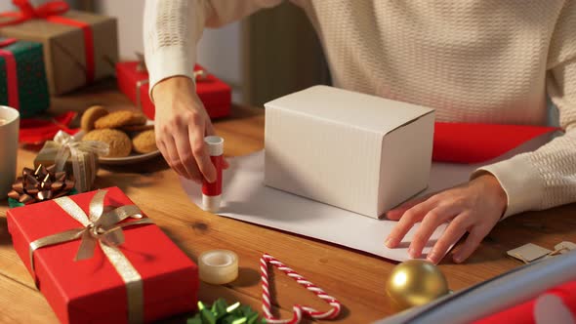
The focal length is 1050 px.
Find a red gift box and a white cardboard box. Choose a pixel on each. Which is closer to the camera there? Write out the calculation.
Red gift box: pixel (204, 90), depth: about 169.3 cm
White cardboard box: pixel (349, 148), depth: about 136.7 cm
Compare the depths: 136.7 < 169.3
Answer: white cardboard box
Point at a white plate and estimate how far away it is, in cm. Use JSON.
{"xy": [126, 158], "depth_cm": 149.9}
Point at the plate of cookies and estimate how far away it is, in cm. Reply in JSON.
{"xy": [120, 134], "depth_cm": 152.3}
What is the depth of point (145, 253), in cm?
118.5
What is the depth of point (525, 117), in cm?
166.9
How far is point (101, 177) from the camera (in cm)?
148.3
